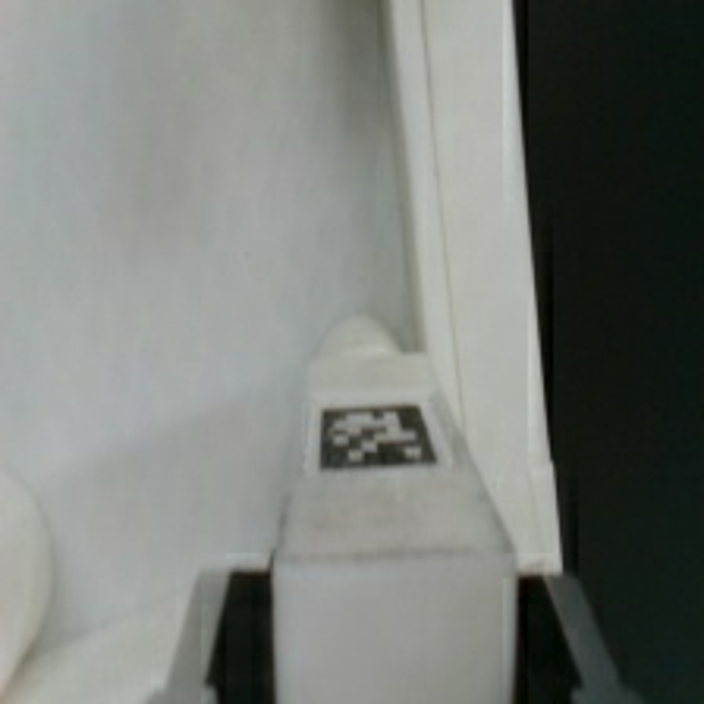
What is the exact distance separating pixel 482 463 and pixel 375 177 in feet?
0.183

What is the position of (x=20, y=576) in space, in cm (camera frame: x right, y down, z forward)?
(-10.1, 3.9, 14.9)

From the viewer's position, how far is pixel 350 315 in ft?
0.498

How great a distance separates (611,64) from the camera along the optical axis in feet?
0.483

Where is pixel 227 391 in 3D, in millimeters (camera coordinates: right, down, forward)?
(-40, 8, 154)

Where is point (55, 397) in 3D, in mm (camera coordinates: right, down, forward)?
(-92, 9, 152)

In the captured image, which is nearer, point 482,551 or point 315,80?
point 482,551

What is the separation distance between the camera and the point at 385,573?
0.063 meters

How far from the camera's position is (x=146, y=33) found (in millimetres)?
141

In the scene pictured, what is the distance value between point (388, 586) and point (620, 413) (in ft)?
0.409

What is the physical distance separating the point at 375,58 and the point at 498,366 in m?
0.061

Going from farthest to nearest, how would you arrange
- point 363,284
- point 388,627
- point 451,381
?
point 363,284 > point 451,381 > point 388,627

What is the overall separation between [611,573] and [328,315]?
0.105 m

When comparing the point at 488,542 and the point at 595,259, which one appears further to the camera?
the point at 595,259

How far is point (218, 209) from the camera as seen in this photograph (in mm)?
148

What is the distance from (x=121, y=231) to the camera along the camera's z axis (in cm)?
14.7

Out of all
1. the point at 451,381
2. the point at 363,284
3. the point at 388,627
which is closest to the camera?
the point at 388,627

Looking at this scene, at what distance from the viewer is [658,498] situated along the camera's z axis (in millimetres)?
162

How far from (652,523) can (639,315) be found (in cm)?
4.0

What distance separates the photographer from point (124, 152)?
0.475 feet

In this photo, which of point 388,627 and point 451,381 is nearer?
point 388,627

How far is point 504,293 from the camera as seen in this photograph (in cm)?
12.7

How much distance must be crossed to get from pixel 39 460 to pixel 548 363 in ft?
0.523
